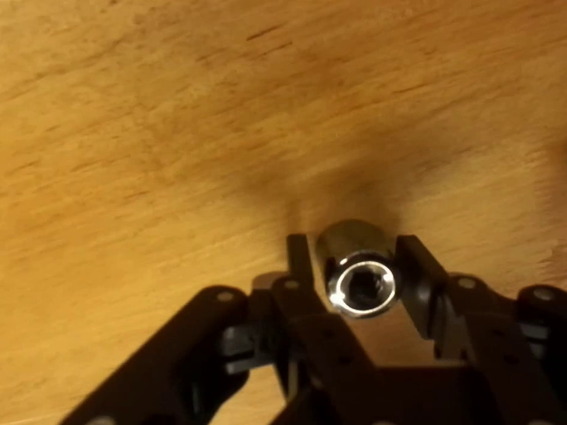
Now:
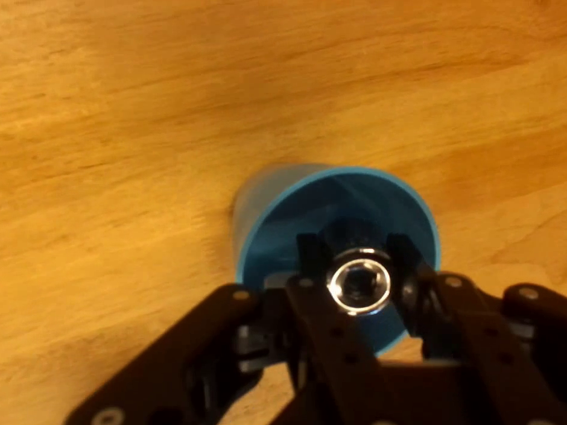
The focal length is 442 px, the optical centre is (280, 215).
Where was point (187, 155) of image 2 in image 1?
[536, 63]
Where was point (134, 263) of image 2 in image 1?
[446, 216]
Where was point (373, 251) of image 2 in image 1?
moved
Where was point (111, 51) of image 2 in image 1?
out of view
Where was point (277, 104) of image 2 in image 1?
out of view
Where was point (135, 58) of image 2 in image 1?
out of view
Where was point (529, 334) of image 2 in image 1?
on the gripper
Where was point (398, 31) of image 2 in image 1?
out of view
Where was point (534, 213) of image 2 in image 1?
out of view
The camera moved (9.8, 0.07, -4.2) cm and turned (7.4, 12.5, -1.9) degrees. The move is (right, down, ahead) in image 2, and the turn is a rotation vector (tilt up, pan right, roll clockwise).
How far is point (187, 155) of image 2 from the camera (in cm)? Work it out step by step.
Same point in image 1: (536, 63)
Lens distortion: small
Without the rotation = (536, 63) rotated by (-7.4, -12.5, 1.9) degrees = (418, 141)
Disparity in x = 418 − 187 = 231 px
Pixels from centre = 418 − 280 = 138 px
Depth = (focal length × move right − pixels from centre × move ahead) ÷ disparity = (442 × 9.8 − 138 × (-4.2)) ÷ 231 = (4331.6 − (-579.6)) ÷ 231 = 4911.2 ÷ 231 = 21.3 cm
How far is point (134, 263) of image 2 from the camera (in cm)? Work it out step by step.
Same point in image 1: (446, 216)
Lens distortion: small
Without the rotation = (446, 216) rotated by (-7.4, -12.5, 1.9) degrees = (343, 276)
Disparity in x = 343 − 134 = 209 px
Pixels from centre = 343 − 280 = 63 px
Depth = (focal length × move right − pixels from centre × move ahead) ÷ disparity = (442 × 9.8 − 63 × (-4.2)) ÷ 209 = (4331.6 − (-264.6)) ÷ 209 = 4596.2 ÷ 209 = 22.0 cm
